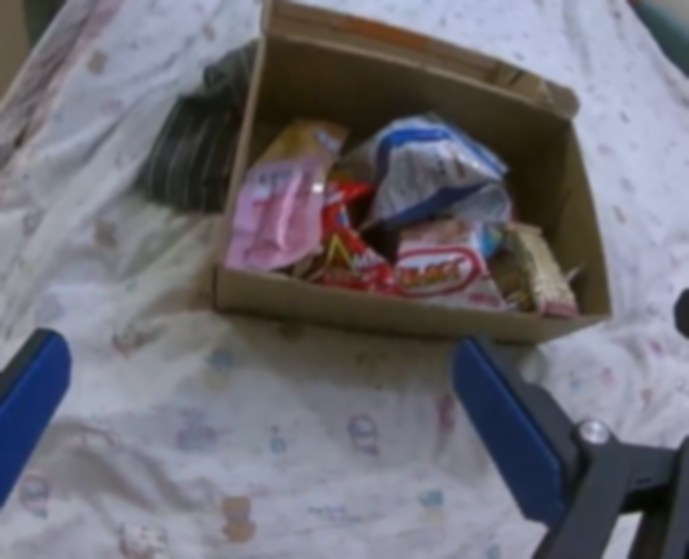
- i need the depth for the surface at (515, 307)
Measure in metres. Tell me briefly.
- The surface at (515, 307) sits about 0.304 meters away.
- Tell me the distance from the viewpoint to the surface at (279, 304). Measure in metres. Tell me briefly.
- I'd say 0.276 meters.
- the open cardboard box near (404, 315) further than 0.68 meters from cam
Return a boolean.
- false
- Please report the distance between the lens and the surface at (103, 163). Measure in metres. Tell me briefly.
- 0.340 meters or so.
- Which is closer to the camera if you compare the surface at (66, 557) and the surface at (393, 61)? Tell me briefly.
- The surface at (66, 557).
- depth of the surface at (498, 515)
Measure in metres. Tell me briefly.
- The surface at (498, 515) sits about 0.267 meters away.
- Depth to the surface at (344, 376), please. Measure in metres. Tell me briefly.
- Maybe 0.302 meters.
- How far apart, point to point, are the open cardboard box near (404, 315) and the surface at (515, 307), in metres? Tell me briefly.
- They're about 0.089 meters apart.
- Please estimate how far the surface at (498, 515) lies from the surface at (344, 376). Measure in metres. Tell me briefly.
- That's roughly 0.150 meters.
